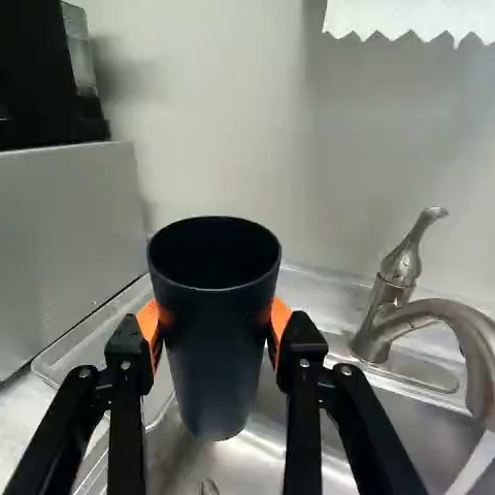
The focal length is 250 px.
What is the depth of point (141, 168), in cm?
57.8
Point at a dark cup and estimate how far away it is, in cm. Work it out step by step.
Pixel: (213, 265)
Edge pixels: (213, 217), (213, 439)
Span in pixels = 439 − 217 = 222 px
Actual span ≈ 16.9 cm
Distance from the camera = focal length × actual span / span in pixels = 250 × 16.9 / 222 = 19.0 cm
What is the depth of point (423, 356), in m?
0.415
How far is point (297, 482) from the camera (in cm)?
7.7
